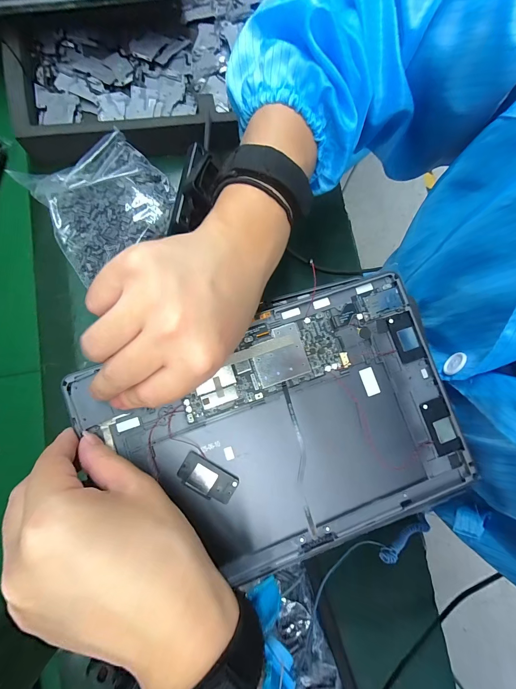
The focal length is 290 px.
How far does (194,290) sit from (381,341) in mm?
152

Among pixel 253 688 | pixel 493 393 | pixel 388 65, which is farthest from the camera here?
pixel 388 65

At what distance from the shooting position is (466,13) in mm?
173

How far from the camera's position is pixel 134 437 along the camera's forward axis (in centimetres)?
19.6

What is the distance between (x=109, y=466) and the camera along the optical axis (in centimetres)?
16.8

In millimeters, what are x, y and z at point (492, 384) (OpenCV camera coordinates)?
(151, 26, 187)

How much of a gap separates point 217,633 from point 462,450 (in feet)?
0.640

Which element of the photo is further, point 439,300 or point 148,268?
point 439,300

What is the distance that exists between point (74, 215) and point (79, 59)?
7.75 inches

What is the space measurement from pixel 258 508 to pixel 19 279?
1.178ft

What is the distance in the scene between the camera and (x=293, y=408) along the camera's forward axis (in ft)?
0.688

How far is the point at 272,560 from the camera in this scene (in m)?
0.195

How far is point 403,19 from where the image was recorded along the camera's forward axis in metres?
0.185

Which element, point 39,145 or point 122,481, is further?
point 39,145

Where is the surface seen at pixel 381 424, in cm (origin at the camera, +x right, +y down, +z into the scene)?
(9.3, 6.0, 21.8)

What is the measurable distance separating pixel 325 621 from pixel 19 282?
1.607 feet

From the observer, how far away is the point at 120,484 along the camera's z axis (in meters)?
0.157

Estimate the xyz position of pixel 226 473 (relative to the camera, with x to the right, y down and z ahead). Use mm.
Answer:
(-22, 89, 200)

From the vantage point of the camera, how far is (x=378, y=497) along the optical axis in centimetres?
20.8

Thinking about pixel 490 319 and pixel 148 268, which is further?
pixel 490 319

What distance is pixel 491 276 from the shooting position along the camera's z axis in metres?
0.195

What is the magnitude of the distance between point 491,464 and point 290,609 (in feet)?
0.759

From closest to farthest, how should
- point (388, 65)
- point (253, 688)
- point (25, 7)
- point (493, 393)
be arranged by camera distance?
point (253, 688), point (493, 393), point (388, 65), point (25, 7)
